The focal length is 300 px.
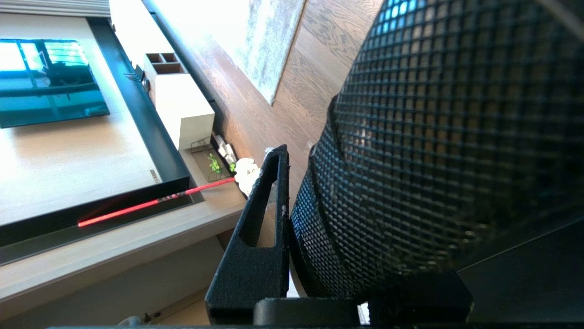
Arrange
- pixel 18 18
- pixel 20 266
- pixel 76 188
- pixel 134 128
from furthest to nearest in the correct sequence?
pixel 18 18, pixel 134 128, pixel 76 188, pixel 20 266

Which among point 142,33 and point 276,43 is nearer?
point 276,43

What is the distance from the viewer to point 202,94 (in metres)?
2.866

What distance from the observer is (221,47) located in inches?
97.81

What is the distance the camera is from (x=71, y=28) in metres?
3.461

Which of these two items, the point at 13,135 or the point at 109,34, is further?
the point at 109,34

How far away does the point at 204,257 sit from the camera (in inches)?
123.19

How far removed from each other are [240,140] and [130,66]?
6.014 feet

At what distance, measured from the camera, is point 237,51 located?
231.4 centimetres

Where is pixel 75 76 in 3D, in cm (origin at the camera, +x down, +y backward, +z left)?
(-91.9, -295.2, 219.1)

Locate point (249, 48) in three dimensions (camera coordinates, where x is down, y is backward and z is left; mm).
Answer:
(-875, -2169, 312)

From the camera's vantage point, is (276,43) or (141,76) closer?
(276,43)

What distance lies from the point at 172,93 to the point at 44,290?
5.822 ft

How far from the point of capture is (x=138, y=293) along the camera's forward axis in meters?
2.618

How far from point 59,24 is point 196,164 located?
2533 mm

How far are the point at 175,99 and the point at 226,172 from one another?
0.816 meters

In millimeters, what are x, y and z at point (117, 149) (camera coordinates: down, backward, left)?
(-157, -2603, 1553)

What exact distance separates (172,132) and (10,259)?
4.929ft

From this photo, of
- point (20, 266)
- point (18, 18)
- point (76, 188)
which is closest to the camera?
point (20, 266)

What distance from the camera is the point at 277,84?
2.028 metres

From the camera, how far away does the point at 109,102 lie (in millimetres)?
2945

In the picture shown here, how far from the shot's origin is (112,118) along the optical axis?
9.235 ft

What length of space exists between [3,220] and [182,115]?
141.7 cm
